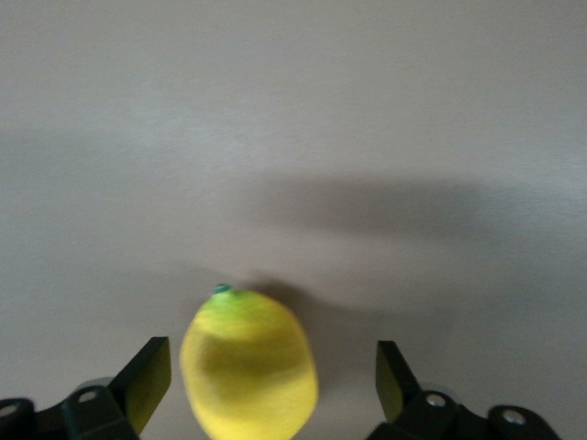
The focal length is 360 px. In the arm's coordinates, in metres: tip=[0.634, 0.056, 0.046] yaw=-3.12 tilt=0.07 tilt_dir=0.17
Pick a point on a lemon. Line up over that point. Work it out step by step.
Lemon: pixel (249, 364)
Spot straight below the gripper: (274, 358)
Gap right in the picture ≈ -0.008 m
Gap up in the picture ≈ 0.006 m
Picture right, in the arm's axes = (cos(yaw), sin(yaw)) = (cos(-3.12), sin(-3.12)) = (-1.000, -0.022)
Picture up, in the arm's axes = (-sin(yaw), cos(yaw)) = (0.022, -1.000)
Move = gap right * picture right + gap up * picture up = -0.008 * (-1.000, -0.022) + 0.006 * (0.022, -1.000) = (0.008, -0.006) m
New position = tip + move = (0.634, 0.056) + (0.008, -0.006) = (0.642, 0.050) m
Length of the move = sqrt(0.008^2 + (-0.006)^2) = 0.010 m
Lined up before moving (within 0.02 m)? 0.010 < 0.02, so yes
